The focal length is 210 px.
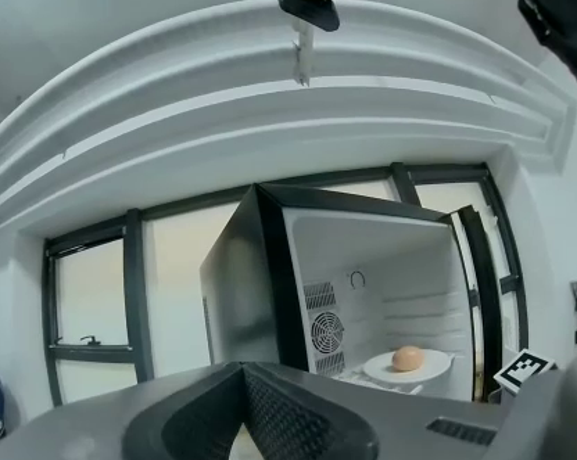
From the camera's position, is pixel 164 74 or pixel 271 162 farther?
pixel 271 162

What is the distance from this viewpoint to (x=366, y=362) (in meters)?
0.40

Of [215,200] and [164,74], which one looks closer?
[164,74]

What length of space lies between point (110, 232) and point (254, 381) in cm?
146.9

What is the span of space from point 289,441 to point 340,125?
1.18 meters

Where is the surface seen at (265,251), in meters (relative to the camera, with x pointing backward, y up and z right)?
(-0.150, -0.015, -0.016)

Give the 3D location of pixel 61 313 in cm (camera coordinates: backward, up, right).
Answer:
(-85.2, -55.4, -157.2)

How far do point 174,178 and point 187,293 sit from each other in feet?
2.07

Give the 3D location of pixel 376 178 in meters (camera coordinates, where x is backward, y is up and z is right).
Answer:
(-1.306, 0.323, 0.545)

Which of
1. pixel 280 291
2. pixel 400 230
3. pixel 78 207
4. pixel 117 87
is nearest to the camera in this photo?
pixel 280 291

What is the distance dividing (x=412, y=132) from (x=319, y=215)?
1200 mm

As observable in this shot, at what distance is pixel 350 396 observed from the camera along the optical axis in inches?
2.63

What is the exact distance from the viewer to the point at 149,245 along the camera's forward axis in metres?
1.09

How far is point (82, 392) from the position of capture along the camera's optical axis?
68.6 cm

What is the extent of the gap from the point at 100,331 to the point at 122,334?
19.3 cm

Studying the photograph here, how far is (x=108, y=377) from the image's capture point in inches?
30.10

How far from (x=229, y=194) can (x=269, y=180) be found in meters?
0.24

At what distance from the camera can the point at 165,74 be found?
0.65m

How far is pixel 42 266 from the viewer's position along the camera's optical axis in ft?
2.84

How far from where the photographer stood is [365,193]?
1296 millimetres

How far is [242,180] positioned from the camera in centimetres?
115.1

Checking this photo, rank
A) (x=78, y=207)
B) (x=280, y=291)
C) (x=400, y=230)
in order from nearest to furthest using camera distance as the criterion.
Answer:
(x=280, y=291)
(x=400, y=230)
(x=78, y=207)

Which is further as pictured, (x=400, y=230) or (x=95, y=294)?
(x=95, y=294)
